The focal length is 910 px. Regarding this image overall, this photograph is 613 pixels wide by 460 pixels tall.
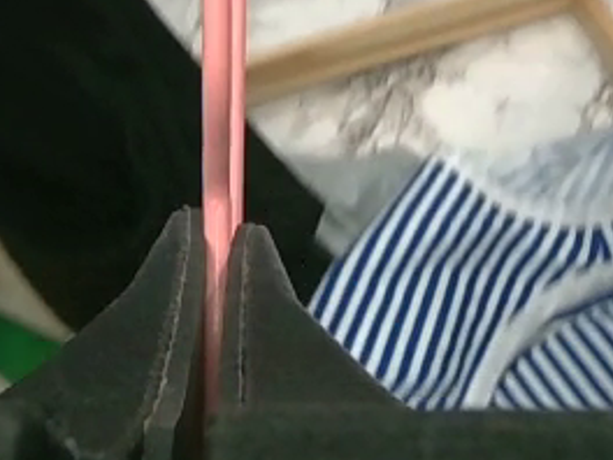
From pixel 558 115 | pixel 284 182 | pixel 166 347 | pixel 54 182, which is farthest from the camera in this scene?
pixel 558 115

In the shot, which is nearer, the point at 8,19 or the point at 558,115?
the point at 8,19

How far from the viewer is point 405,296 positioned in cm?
45.9

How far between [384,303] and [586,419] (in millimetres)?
421

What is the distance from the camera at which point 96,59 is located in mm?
398

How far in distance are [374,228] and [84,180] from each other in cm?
16.6

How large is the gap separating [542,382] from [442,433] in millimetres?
455

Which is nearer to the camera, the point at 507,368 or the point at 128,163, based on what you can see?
the point at 128,163

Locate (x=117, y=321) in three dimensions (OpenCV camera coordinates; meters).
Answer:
(-0.021, 0.010, 0.100)

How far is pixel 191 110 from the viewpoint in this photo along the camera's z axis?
438mm

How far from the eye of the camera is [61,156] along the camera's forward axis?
13.64 inches

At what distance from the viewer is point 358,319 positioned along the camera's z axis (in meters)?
0.45

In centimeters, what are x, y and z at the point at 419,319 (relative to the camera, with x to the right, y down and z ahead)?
(5.5, 4.3, 45.4)

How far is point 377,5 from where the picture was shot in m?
0.63

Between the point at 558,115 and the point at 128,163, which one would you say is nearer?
the point at 128,163

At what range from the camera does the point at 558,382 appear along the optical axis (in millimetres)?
466

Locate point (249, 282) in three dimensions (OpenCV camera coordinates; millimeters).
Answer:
(-7, 6, 113)

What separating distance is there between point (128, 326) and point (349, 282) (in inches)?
13.98

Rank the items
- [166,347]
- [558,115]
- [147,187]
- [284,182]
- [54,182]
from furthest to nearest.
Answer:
1. [558,115]
2. [284,182]
3. [147,187]
4. [54,182]
5. [166,347]

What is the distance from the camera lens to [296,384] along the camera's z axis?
0.08 metres

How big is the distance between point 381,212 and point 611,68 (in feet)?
0.71

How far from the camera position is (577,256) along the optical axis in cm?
47.1

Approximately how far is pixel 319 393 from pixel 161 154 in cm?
32.6
